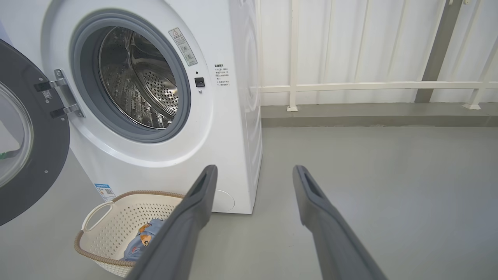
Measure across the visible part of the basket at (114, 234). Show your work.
Physical size ~ 22.0 cm
Opposite edges: (95, 261), (146, 191)
Size in pixels = sqrt((146 - 95)**2 + (261 - 191)**2) = 87 px
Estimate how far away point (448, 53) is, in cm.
97.7
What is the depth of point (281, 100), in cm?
131.1
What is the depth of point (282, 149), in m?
1.001
